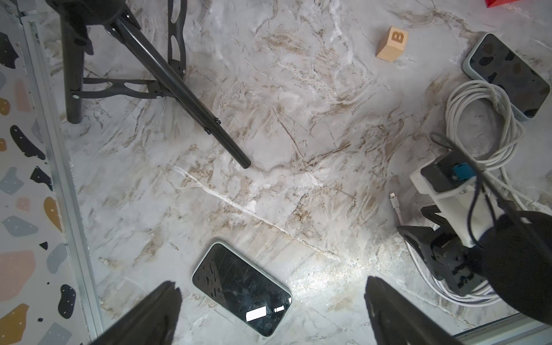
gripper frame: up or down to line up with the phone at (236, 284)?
Go down.

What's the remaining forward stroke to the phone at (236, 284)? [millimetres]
Something like 132mm.

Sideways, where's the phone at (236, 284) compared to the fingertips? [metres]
I'd say 0.054m to the left.

